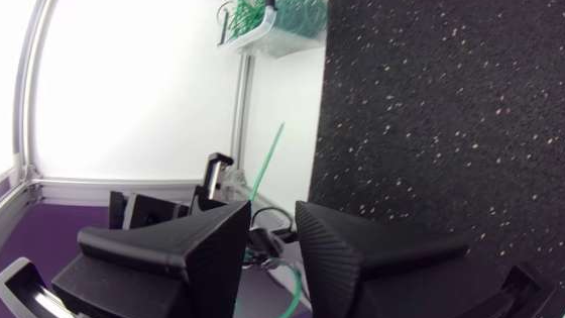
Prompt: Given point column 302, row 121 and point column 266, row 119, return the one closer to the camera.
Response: point column 302, row 121

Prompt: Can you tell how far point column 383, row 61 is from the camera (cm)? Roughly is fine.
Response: 34 cm

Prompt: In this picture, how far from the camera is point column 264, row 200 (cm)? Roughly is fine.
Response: 65 cm

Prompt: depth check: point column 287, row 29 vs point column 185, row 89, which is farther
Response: point column 185, row 89

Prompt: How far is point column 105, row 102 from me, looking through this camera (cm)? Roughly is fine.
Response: 52 cm

